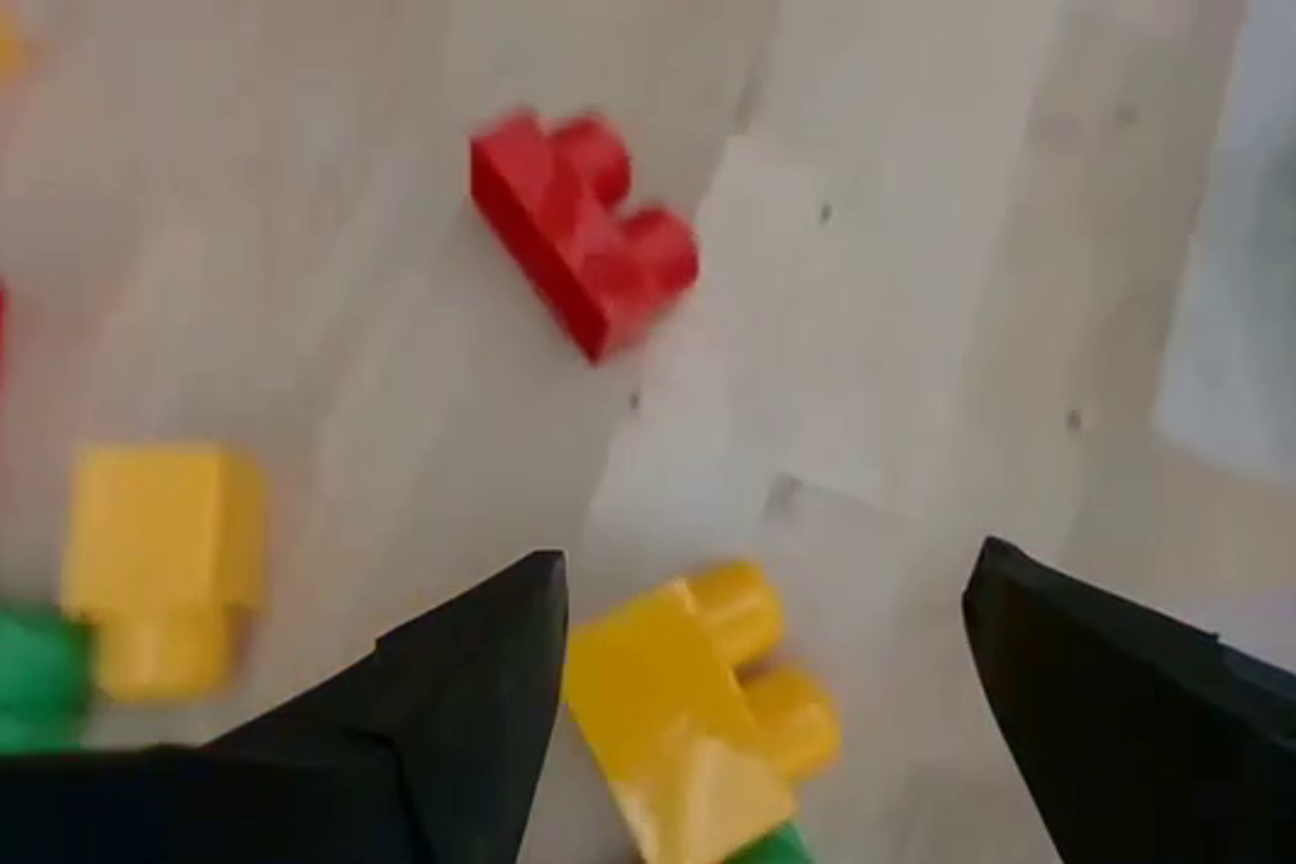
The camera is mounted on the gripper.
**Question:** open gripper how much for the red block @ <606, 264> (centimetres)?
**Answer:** Approximately 4 centimetres.

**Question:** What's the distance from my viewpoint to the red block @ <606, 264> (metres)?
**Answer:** Roughly 0.21 metres from the viewpoint.

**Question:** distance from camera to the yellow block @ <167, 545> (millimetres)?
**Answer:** 176 millimetres, roughly.

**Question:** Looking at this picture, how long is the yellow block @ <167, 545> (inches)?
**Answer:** Estimated 2 inches.

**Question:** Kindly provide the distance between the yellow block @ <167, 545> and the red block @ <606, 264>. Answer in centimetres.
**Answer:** The distance is about 12 centimetres.

